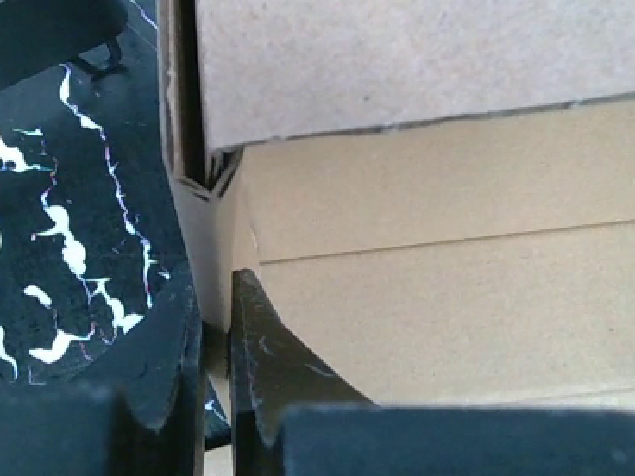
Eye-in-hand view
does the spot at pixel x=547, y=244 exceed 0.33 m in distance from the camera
Nope.
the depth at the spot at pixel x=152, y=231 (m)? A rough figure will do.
Estimated at 0.25 m.
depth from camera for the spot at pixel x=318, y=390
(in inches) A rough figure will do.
Around 3 in.
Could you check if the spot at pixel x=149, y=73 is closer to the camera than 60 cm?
Yep.
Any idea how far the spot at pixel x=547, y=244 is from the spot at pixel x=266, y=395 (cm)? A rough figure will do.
20 cm or so.
